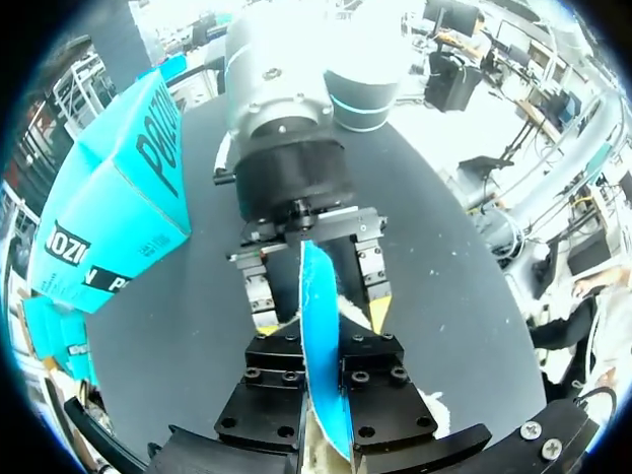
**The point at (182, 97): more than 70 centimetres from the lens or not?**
yes

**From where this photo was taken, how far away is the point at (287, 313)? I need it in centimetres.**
21 centimetres

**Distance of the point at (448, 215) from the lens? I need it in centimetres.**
25 centimetres

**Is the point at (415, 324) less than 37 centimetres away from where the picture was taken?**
yes

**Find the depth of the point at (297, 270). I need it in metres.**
0.22 metres

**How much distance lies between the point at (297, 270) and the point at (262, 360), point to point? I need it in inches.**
6 inches

